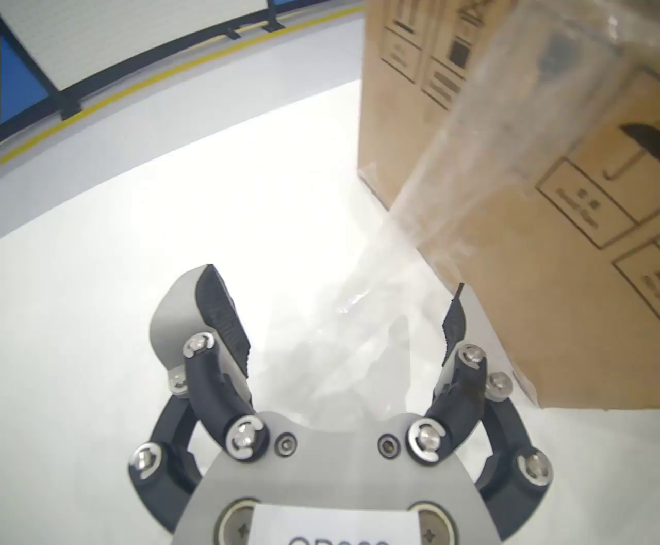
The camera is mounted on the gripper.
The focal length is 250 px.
1. Give an estimate of the distance between the surface at x=306, y=62 and the box at x=516, y=206. I need it in inches. Just the number.
76.1
2. Judging by depth only, is the box at x=516, y=206 nearer to the viewer than the surface at x=306, y=62? Answer yes or no.
Yes.
3. Is it the case that the surface at x=402, y=130 is closer to the camera than the surface at x=108, y=267? Answer yes or no.
Yes.
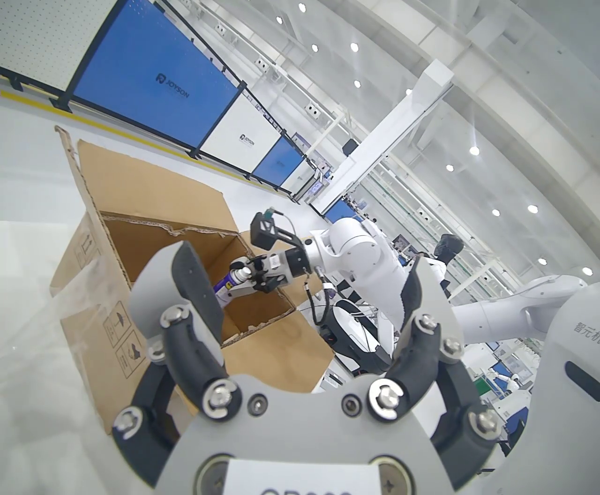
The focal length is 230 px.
4. Give an estimate of the distance between the box at x=108, y=281 and the surface at x=307, y=105. I need it in inches. Just the number.
381.6
5. Judging by depth only, is the box at x=108, y=281 nearer to the viewer than the surface at x=307, y=105? Answer yes or no.
Yes.
6. Is it the case that the surface at x=141, y=213 is closer to the camera than the surface at x=402, y=53? Answer yes or no.
Yes.
